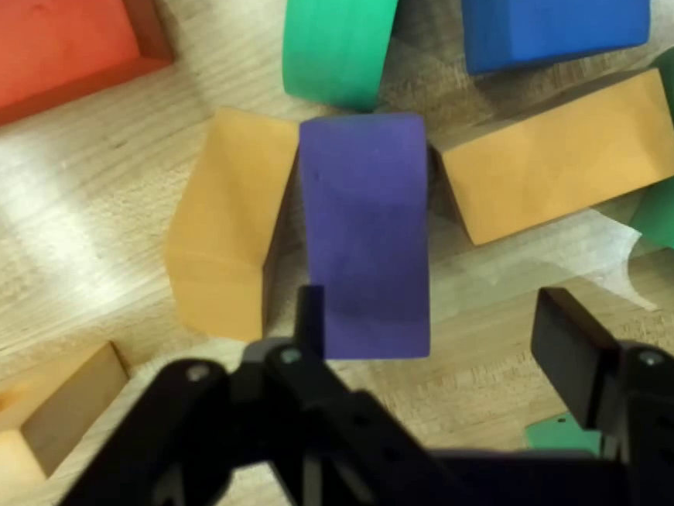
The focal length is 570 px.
Point to an orange wedge.
Answer: <230, 234>
Could you tell me how far apart the surface at <92, 106> and the surface at <455, 394> really are (cm)? Roughly is fine.
Answer: Looks like 21 centimetres.
Range to the purple block (cm)? Roughly is fine.
Answer: I'd say 19 centimetres.
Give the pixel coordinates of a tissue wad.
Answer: I can't answer that: there isn't a tissue wad in the photo.
